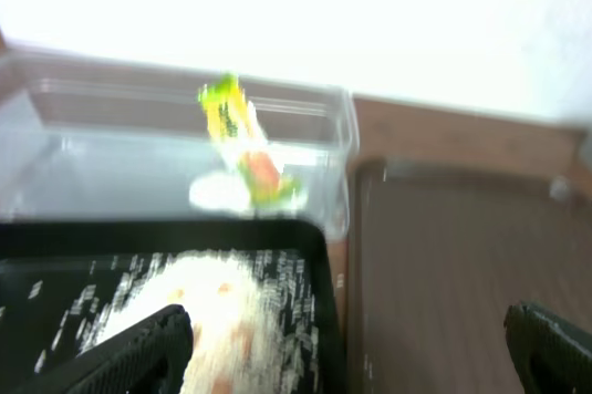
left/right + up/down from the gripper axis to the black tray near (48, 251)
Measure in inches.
9.3 inches to the left, then 3.6 inches down.
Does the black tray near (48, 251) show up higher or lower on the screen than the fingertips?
Higher.
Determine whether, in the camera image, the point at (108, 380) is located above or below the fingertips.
Below.
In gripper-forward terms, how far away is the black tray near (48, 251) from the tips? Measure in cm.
16.2 centimetres.
